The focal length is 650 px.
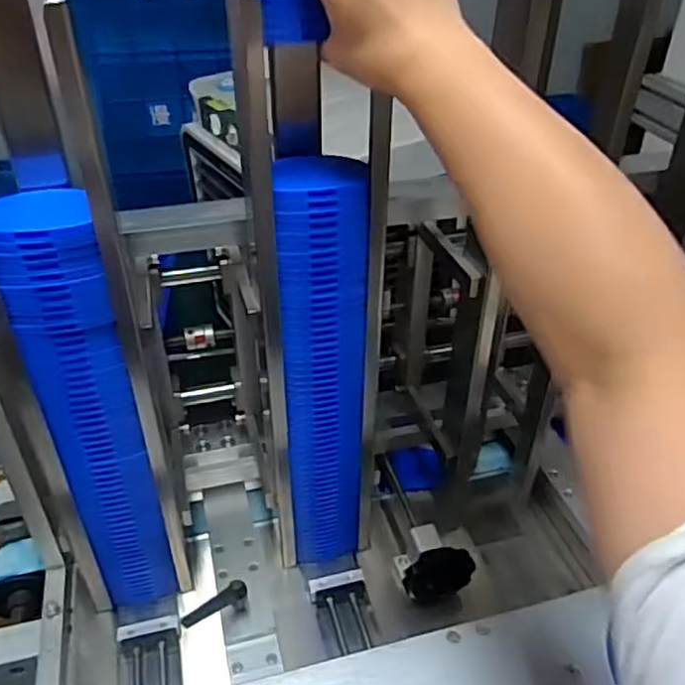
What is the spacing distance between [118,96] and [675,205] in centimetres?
247.4

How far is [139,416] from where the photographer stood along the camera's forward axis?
55.0 centimetres

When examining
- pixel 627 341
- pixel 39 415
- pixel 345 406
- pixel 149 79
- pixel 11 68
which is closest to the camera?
pixel 627 341

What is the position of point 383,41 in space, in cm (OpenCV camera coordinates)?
(2.3, -16.9, 37.0)

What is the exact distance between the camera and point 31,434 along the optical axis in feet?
1.808

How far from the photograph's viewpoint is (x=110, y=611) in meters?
0.682

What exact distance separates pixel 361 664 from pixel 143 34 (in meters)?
2.464

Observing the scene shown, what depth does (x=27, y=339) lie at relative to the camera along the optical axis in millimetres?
480

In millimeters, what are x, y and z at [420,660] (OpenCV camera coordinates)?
(70, 290, 594)

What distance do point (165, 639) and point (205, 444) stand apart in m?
0.223

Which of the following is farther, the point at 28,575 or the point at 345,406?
the point at 28,575

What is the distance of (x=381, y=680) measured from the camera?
0.583 m

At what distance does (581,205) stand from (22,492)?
55.9 cm

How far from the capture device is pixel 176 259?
637 mm

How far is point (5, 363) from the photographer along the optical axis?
499 mm

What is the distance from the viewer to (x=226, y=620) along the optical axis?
2.034 feet

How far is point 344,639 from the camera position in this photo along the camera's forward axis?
2.147 ft

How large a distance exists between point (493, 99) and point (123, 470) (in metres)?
0.430

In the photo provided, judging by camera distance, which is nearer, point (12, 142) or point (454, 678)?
point (12, 142)

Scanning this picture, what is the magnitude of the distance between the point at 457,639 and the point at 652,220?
445mm

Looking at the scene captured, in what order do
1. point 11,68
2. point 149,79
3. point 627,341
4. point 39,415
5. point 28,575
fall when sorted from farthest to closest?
point 149,79 > point 28,575 > point 39,415 > point 11,68 > point 627,341

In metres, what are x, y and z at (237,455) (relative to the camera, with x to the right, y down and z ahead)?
(-0.129, 0.139, 0.801)
